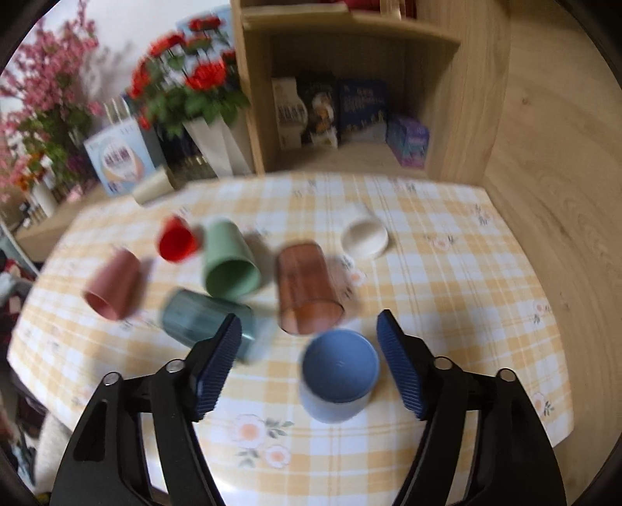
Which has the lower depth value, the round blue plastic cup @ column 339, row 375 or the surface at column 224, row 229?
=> Closer: the round blue plastic cup @ column 339, row 375
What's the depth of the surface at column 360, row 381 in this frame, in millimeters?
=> It's roughly 137 millimeters from the lens.
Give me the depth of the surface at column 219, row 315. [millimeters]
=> I'd say 219 millimeters.
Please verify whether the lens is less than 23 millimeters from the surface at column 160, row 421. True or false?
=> False
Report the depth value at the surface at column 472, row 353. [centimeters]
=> Estimated at 23.1 centimeters.
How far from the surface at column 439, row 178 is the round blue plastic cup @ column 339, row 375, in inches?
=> Looks like 20.8 inches.
